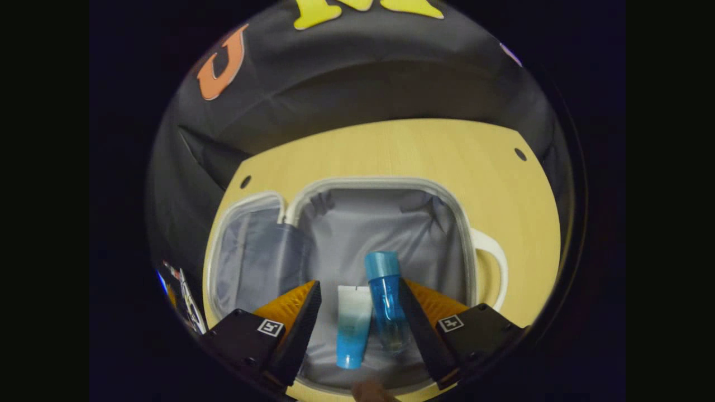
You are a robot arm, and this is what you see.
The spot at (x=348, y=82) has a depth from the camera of 359 mm.
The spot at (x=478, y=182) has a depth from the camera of 257 mm.
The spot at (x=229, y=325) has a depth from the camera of 61 mm.
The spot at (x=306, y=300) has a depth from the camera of 113 mm.
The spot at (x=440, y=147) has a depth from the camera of 314 mm.
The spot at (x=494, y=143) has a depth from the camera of 286 mm.
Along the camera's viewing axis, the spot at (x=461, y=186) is 263 mm out.
